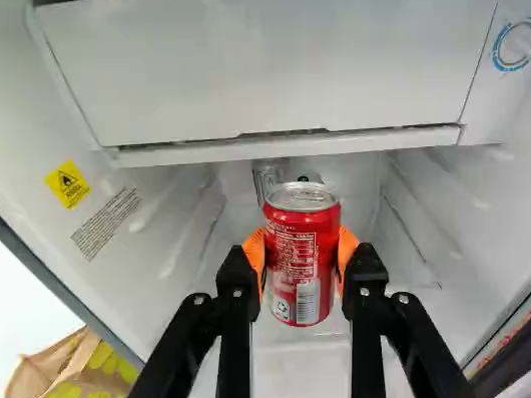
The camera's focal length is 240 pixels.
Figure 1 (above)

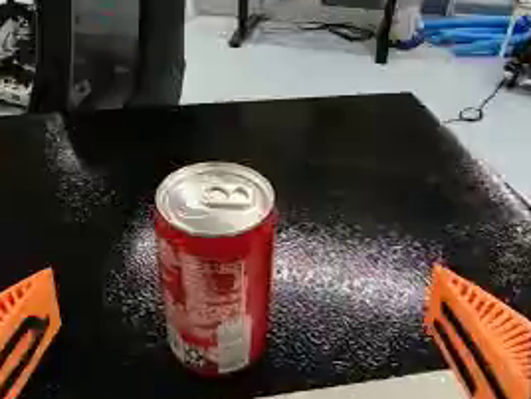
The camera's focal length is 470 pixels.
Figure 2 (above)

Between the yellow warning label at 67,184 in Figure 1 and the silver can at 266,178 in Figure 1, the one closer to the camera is the yellow warning label.
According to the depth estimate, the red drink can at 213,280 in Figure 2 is 22 cm from the camera.
